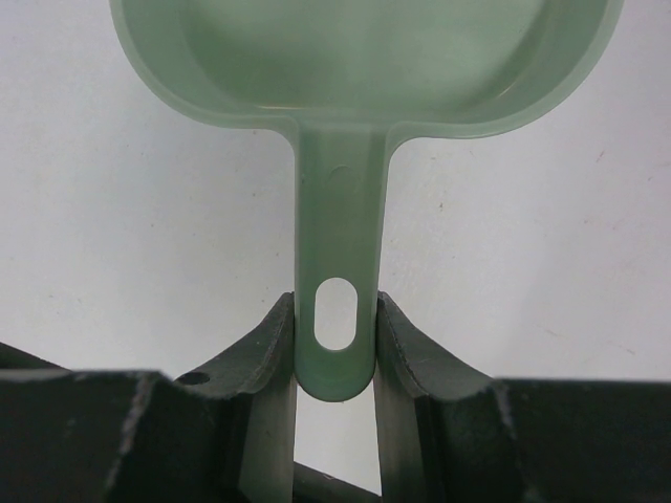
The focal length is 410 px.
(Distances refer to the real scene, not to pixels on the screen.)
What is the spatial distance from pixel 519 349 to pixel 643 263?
107mm

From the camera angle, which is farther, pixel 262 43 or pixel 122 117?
pixel 122 117

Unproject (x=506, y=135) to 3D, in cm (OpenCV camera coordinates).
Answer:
(11.2, -8.0, 27.4)

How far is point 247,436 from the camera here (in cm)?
5.6

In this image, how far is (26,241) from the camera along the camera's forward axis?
26.7 centimetres

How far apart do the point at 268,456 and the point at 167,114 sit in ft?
0.814

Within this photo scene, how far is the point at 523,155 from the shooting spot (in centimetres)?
27.6

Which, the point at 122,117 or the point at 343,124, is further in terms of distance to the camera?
the point at 122,117

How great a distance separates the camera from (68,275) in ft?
0.890

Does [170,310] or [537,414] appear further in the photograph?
[170,310]

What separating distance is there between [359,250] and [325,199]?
1.8cm

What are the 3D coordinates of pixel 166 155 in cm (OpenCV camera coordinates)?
(-11.3, -6.4, 26.5)

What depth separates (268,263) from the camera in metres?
0.276

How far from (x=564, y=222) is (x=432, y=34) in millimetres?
202

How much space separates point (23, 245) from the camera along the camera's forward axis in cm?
26.8

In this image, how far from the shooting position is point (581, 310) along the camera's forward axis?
0.955 ft

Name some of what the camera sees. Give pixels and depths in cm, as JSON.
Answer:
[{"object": "pan", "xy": [356, 63], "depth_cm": 13.5}]

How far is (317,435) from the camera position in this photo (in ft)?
0.961
